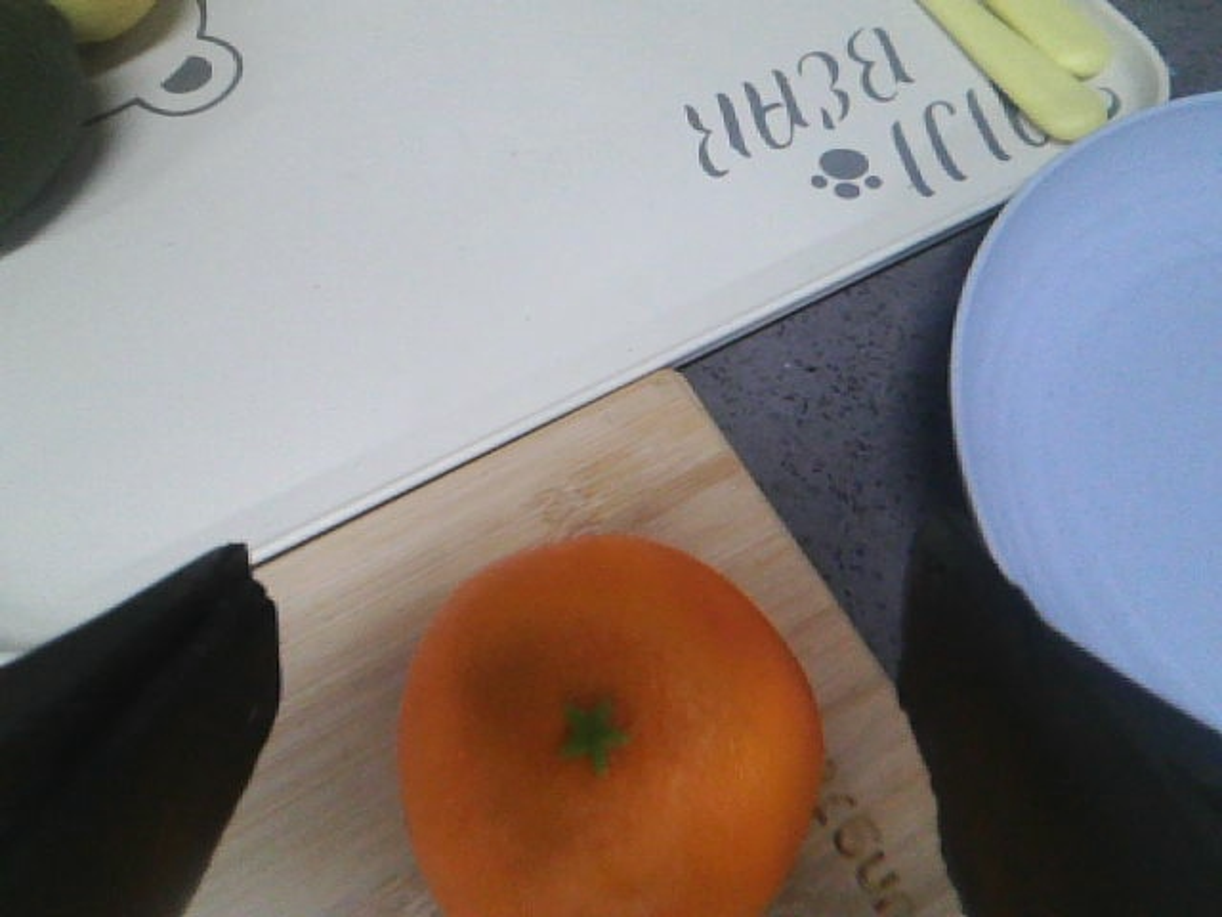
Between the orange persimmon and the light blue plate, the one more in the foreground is the orange persimmon.
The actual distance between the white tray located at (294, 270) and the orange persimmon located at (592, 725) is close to 17.7 centimetres.
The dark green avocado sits 24.8 centimetres from the camera.
